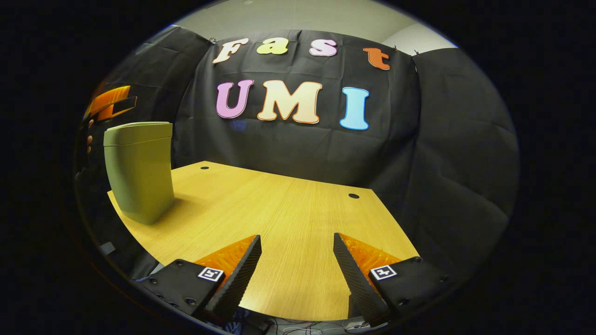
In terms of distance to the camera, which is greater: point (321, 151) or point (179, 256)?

point (321, 151)

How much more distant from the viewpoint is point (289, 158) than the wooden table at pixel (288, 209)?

37.6 cm

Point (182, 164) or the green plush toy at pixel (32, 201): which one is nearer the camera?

I don't see any green plush toy in this image.

